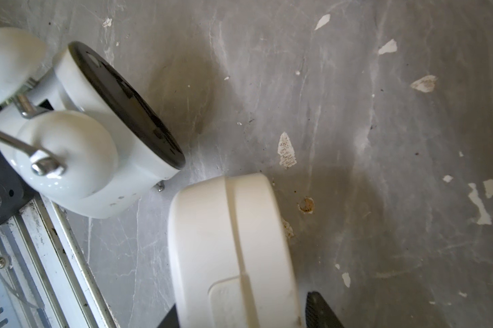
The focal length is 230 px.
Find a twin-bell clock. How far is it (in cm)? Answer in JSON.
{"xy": [84, 139], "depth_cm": 8.5}
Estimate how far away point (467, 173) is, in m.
0.131
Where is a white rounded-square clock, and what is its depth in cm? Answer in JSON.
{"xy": [230, 250], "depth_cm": 7.1}
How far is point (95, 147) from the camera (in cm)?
8.8
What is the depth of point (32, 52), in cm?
9.2
